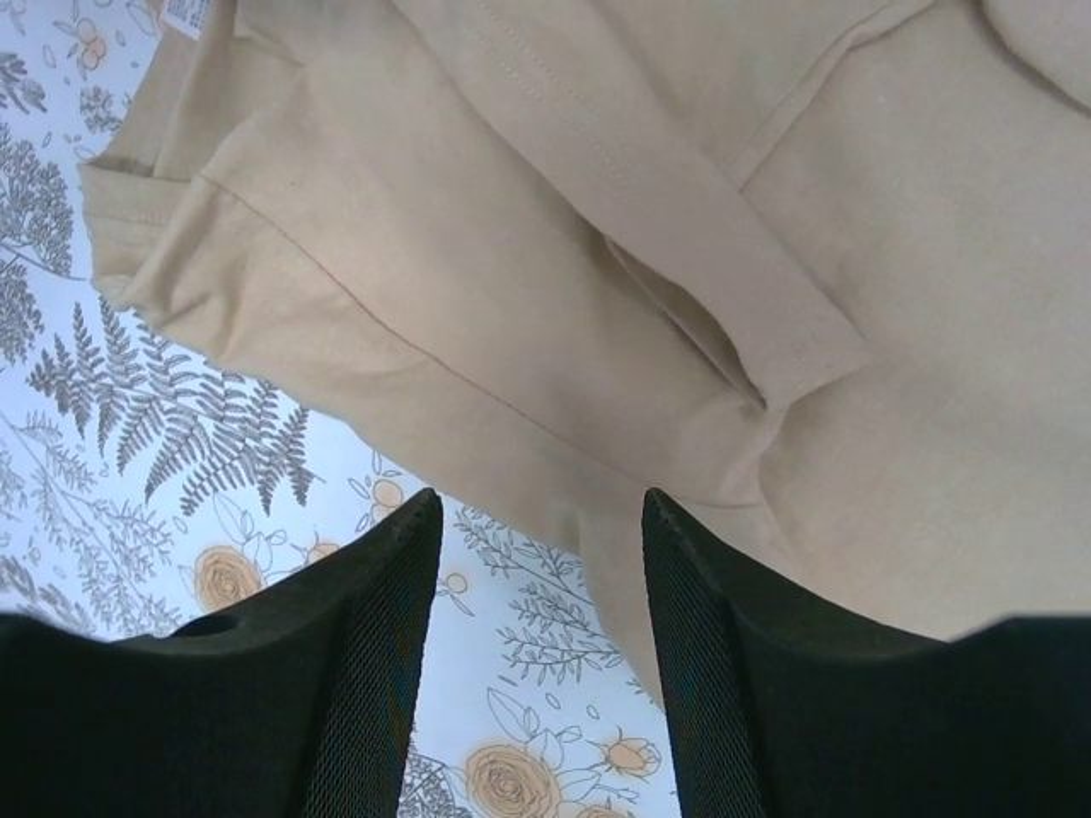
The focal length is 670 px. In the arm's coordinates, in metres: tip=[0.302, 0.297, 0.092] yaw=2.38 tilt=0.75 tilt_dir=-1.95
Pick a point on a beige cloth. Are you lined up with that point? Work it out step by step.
Beige cloth: pixel (554, 242)
Where the gripper would land if lowered vertically: (613, 439)
Error right in the picture ≈ -0.020 m
Error up in the picture ≈ 0.061 m
Picture right, in the arm's axes = (cos(yaw), sin(yaw)) = (cos(2.38), sin(2.38)) = (-0.724, 0.690)
Picture up, in the arm's axes = (-sin(yaw), cos(yaw)) = (-0.690, -0.724)
Move = error right × picture right + error up × picture up = -0.020 × (-0.724, 0.690) + 0.061 × (-0.690, -0.724) = (-0.028, -0.058) m
New position = tip + move = (0.302, 0.297) + (-0.028, -0.058) = (0.274, 0.239) m
Length of the move = √((-0.028)² + (-0.058)²) = 0.064 m
Lined up (within 0.02 m)? 0.064 ≥ 0.02, so no
